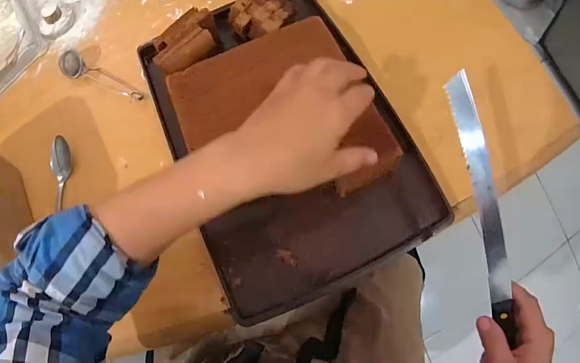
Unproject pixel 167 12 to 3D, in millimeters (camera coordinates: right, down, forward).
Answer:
(-175, -241, 498)

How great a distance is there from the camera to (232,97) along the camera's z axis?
39.0cm

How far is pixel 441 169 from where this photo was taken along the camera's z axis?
41.5 cm

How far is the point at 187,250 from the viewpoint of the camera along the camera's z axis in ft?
1.271

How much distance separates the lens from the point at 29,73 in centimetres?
48.3

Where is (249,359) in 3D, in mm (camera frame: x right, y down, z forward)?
(-48, 241, 481)

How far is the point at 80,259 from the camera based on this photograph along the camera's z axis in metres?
0.244

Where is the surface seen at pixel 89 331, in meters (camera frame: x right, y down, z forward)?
(-0.147, 0.121, 0.253)

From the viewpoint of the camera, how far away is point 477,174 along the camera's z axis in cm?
28.1

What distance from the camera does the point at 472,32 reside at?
17.98 inches

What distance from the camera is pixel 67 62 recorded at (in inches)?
18.33

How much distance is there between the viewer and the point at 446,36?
458 millimetres
